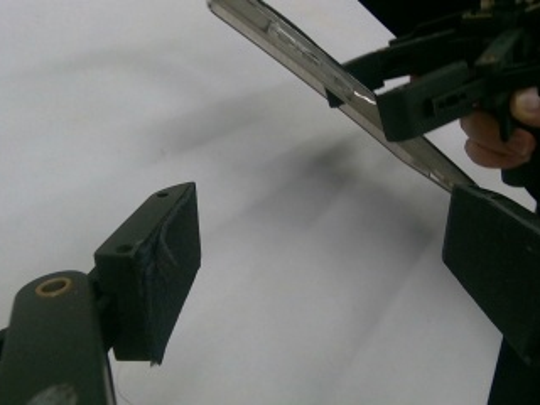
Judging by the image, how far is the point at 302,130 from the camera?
0.291 meters

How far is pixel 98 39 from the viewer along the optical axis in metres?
0.247

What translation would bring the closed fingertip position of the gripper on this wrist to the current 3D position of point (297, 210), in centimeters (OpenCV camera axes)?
(0.4, 0.3, 13.4)

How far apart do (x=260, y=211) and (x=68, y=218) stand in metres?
0.105

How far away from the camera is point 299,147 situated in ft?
0.916

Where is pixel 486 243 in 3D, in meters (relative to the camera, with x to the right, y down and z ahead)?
(0.054, 0.010, 0.089)

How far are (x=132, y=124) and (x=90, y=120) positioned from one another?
23 mm

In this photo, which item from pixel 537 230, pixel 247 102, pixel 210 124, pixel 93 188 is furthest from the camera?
pixel 247 102

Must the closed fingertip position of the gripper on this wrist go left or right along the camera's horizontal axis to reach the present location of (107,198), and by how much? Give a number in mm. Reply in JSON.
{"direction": "left", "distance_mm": 98}

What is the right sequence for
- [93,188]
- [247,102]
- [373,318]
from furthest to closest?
1. [247,102]
2. [373,318]
3. [93,188]

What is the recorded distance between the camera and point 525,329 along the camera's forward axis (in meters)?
0.076

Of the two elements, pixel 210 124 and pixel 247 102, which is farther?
pixel 247 102

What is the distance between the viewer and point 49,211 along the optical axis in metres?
0.176

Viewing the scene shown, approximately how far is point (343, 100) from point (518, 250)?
10.9 centimetres

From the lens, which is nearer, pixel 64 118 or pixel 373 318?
pixel 64 118

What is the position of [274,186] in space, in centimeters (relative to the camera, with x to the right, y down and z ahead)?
(0.3, -1.1, 24.7)

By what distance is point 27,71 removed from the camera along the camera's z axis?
0.691ft

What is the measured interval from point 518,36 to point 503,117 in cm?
3.8

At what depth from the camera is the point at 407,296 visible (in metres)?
0.247

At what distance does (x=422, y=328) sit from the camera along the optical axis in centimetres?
23.8

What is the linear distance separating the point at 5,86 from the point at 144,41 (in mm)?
99

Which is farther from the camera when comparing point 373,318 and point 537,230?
point 373,318

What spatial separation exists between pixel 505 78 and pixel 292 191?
0.458 ft

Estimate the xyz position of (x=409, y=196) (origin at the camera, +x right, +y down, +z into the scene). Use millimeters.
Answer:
(119, -5, 307)

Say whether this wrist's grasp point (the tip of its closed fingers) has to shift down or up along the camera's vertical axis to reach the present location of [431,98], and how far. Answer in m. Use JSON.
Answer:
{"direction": "up", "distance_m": 0.046}

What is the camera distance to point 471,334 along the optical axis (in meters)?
0.255

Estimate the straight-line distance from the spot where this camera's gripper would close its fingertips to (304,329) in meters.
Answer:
0.113
